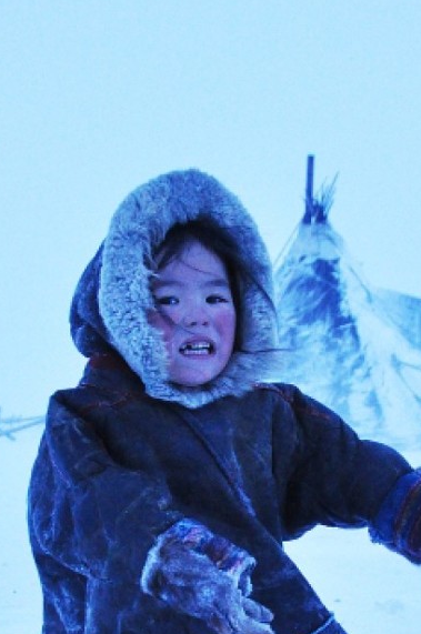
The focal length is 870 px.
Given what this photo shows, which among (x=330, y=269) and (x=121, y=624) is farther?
(x=330, y=269)

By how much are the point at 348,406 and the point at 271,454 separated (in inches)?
204

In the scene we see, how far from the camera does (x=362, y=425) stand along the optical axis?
19.9 ft

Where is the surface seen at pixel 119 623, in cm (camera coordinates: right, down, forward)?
(-10, 34, 93)

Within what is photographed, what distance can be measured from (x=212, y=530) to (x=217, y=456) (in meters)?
0.10

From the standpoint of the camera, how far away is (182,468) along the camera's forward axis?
3.43 ft

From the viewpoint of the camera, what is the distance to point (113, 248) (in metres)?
1.09

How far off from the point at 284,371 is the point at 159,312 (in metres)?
0.19

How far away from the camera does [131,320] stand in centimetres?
106

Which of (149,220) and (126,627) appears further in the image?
(149,220)

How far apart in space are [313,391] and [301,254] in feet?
3.23

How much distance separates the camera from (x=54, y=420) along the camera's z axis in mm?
1042

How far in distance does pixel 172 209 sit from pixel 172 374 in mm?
208

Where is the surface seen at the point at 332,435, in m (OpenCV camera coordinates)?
(0.17, 0.16, 1.19)

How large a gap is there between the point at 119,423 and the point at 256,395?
0.21 m

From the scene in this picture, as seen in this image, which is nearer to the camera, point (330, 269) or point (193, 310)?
point (193, 310)

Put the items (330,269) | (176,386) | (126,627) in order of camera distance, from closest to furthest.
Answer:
1. (126,627)
2. (176,386)
3. (330,269)

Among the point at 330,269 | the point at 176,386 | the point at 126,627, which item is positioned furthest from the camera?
the point at 330,269

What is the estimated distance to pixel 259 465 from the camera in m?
1.09

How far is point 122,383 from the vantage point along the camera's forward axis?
1.10m

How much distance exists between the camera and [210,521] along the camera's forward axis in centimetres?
103

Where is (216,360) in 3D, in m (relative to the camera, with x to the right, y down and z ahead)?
(0.01, 0.05, 1.12)

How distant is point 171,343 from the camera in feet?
3.63
